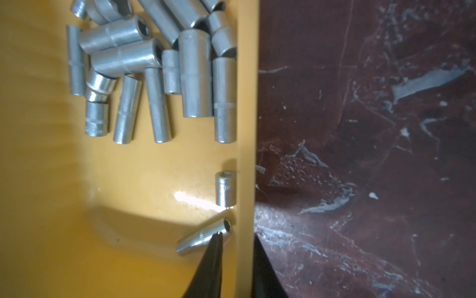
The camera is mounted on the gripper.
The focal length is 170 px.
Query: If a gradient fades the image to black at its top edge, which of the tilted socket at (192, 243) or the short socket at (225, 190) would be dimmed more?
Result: the short socket
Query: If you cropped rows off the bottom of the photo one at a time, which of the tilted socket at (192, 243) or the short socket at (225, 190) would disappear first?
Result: the tilted socket
